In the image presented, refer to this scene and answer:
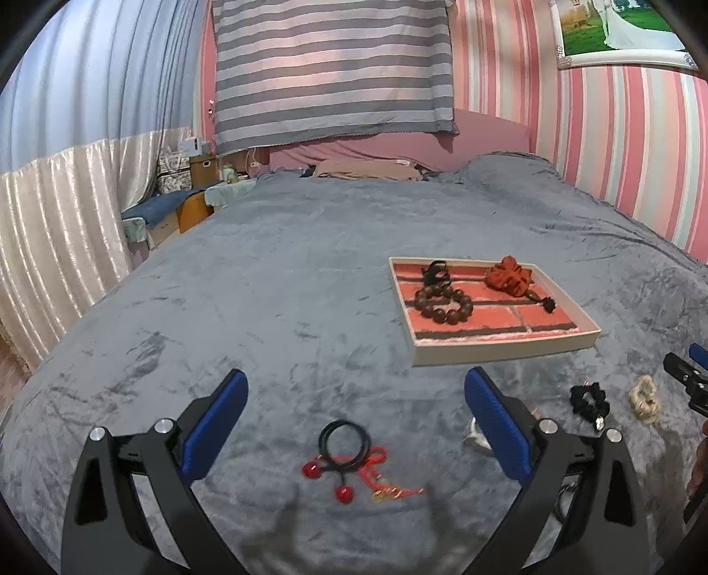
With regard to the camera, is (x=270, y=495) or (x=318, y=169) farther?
(x=318, y=169)

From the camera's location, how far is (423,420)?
24.3cm

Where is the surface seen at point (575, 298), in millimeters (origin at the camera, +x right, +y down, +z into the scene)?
(469, 18, 439)

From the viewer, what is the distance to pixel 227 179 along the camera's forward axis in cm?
182.9

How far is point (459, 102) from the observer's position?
161.0 cm

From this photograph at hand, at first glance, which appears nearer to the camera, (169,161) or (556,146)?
(556,146)

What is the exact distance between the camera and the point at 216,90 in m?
1.436

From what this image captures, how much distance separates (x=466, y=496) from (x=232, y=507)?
19.7 centimetres

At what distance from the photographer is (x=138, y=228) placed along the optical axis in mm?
1197

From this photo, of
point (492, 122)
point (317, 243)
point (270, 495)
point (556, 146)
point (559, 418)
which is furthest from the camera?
point (492, 122)

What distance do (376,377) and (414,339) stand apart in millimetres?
61

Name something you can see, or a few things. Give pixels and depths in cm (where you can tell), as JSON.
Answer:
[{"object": "tray", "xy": [505, 350], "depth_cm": 29.9}, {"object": "red-beaded hair tie", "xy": [348, 458]}]

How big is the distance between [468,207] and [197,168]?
6.268 ft

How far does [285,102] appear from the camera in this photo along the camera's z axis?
60.16 inches

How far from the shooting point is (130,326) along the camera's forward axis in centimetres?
34.1

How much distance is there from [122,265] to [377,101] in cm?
191.0

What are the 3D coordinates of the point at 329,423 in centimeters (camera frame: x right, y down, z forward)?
(-2.5, 13.0, 24.3)

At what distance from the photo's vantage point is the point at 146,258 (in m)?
1.355
